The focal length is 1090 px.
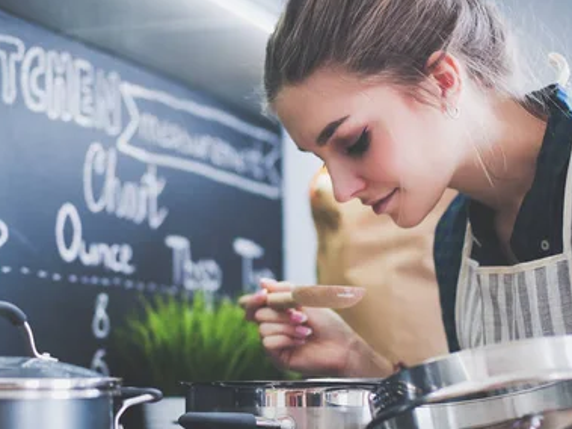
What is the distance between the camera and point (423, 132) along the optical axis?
1.09m

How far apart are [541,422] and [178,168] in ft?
3.63

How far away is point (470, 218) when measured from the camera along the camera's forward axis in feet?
4.09

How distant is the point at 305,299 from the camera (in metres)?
1.31

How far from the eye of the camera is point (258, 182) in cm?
215

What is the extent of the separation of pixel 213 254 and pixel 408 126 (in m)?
0.96

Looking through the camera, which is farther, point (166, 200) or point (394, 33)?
point (166, 200)

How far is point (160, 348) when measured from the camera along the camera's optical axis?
5.44ft

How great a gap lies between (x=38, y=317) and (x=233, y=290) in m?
0.54

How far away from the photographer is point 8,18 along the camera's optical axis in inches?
61.3

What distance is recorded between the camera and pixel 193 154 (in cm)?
196

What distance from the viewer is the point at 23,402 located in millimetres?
867

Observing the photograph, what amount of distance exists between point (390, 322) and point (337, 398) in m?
0.68

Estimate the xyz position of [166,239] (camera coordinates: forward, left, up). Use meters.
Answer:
(1.87, 0.21, -0.04)

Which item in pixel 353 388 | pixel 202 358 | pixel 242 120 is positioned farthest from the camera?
pixel 242 120

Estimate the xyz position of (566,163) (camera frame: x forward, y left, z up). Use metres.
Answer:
(1.09, -0.28, 0.05)

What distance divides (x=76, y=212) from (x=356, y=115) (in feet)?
2.38

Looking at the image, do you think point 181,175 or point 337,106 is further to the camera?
point 181,175

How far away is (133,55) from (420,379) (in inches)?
44.6

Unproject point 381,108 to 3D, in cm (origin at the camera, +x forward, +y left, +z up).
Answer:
(107, -9, 10)

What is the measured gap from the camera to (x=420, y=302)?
1707 mm

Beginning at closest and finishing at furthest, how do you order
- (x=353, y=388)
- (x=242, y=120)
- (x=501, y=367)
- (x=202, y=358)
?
(x=501, y=367)
(x=353, y=388)
(x=202, y=358)
(x=242, y=120)

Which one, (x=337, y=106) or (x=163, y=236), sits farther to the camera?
(x=163, y=236)
